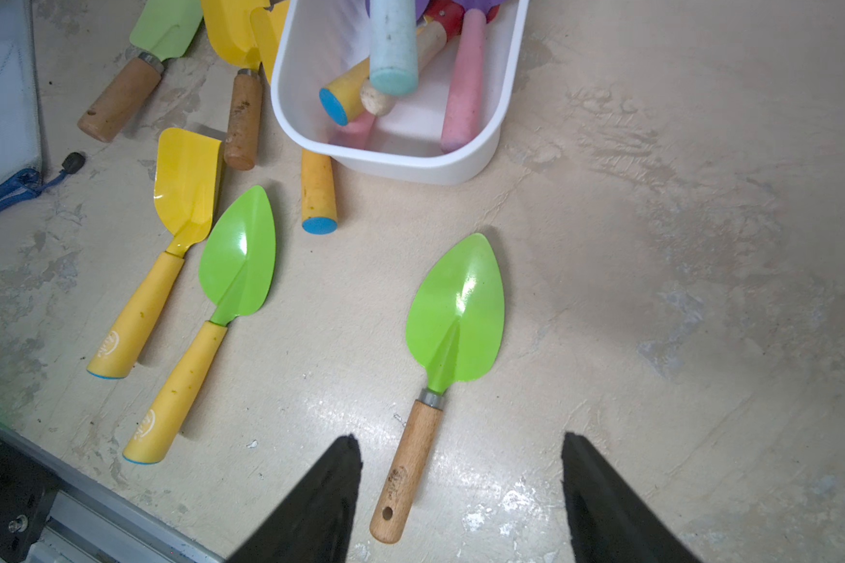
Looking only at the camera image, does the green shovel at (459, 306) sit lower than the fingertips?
no
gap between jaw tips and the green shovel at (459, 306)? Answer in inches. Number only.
6.2
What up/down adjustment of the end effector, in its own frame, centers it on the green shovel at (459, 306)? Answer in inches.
down: 1.8
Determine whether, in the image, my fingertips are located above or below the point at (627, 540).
above
